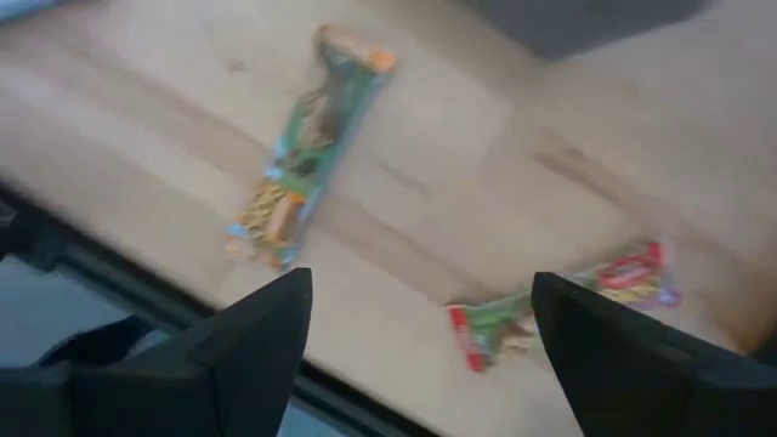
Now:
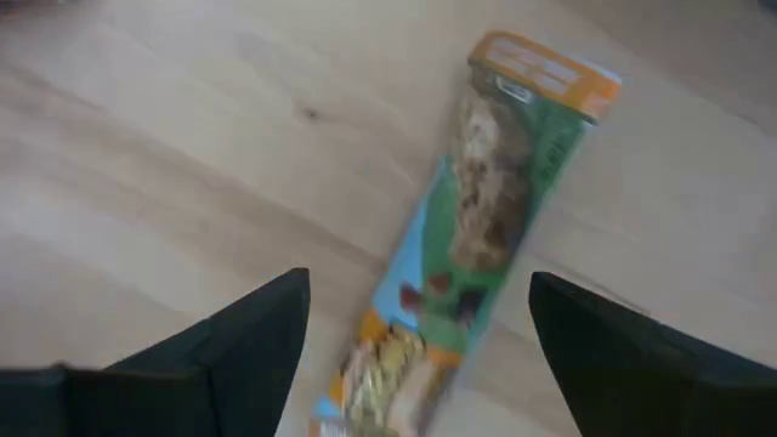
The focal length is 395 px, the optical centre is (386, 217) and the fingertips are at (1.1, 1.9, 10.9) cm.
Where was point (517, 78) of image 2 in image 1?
[339, 47]
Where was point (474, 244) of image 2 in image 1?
[311, 133]
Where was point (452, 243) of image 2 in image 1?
[299, 133]
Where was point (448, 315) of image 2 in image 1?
[298, 173]
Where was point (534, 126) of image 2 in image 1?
[348, 73]
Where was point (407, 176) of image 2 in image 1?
[286, 99]
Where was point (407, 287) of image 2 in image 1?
[279, 157]
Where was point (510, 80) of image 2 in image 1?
[335, 51]
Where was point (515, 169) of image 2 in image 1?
[336, 97]
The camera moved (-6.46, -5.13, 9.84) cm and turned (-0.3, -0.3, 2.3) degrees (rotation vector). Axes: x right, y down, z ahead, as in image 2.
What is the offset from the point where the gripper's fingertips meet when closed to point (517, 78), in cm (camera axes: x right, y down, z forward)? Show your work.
Same point in image 1: (339, 47)
Lens distortion: small
Without the rotation = (339, 47) rotated by (0.3, 0.3, -2.3) degrees = (334, 47)
Shift in x = 334 − 517 = -183 px
Pixels from centre = 334 − 386 = -52 px
Depth = (focal length × move right − pixels from centre × move ahead) ÷ shift = (395 × (-6.46) − (-52) × 9.84) ÷ (-183) = (-2551.7 − (-511.68)) ÷ (-183) = -2040.02 ÷ (-183) = 11.1 cm
Right of the camera = (x − centre x) × depth ÷ focal length = (517 − 386) × 11.1 ÷ 395 = 3.7 cm
Down from the camera = (y − centre y) × depth ÷ focal length = (78 − 217) × 11.1 ÷ 395 = -3.9 cm
From the fingertips = (right, down, depth) − fingertips = (3.7, -3.9, 11.1) − (1.1, 1.9, 10.9) = (2.6, -5.8, 0.2) cm
Between the fingers? no
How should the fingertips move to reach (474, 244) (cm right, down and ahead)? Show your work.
Same point in image 1: (311, 133)
Lens distortion: small
Without the rotation = (311, 133) rotated by (0.3, 0.3, -2.3) degrees = (310, 134)
Shift in x = 310 − 474 = -164 px
Pixels from centre = 310 − 386 = -76 px
Depth = (focal length × move right − pixels from centre × move ahead) ÷ shift = (395 × (-6.46) − (-76) × 9.84) ÷ (-164) = (-2551.7 − (-747.84)) ÷ (-164) = -1803.86 ÷ (-164) = 11.0 cm
Right of the camera = (x − centre x) × depth ÷ focal length = (474 − 386) × 11.0 ÷ 395 = 2.5 cm
Down from the camera = (y − centre y) × depth ÷ focal length = (244 − 217) × 11.0 ÷ 395 = 0.8 cm
From the fingertips = (right, down, depth) − fingertips = (2.5, 0.8, 11.0) − (1.1, 1.9, 10.9) = (1.4, -1.1, 0.1) cm
Between the fingers? maybe
